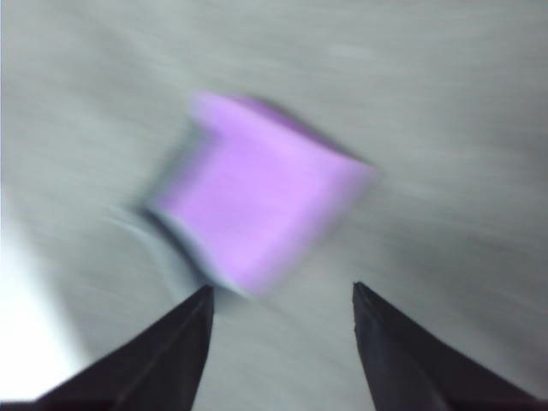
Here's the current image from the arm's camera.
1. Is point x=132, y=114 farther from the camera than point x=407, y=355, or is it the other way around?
point x=132, y=114
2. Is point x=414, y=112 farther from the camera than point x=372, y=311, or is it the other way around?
point x=414, y=112
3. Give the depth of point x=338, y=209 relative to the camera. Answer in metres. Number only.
0.255
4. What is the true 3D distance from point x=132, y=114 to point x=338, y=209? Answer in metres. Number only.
0.209
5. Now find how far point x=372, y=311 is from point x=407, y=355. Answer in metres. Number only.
0.023
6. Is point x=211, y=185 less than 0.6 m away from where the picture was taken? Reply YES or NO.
YES
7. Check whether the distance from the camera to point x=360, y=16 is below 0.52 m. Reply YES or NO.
YES
